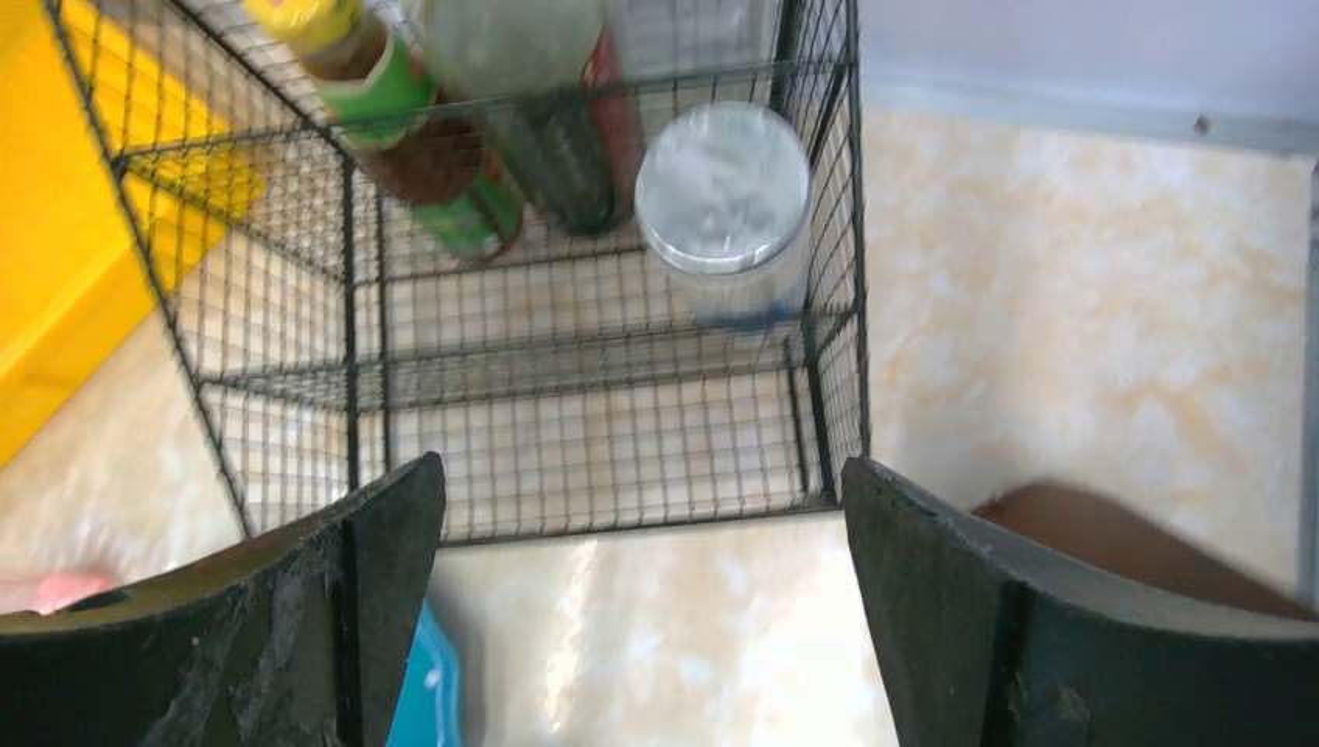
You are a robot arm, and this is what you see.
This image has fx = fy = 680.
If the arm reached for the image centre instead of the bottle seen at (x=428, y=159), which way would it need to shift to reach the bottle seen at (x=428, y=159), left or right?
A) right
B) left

B) left

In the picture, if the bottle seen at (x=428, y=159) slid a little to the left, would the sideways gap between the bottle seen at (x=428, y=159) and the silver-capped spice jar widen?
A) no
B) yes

B) yes

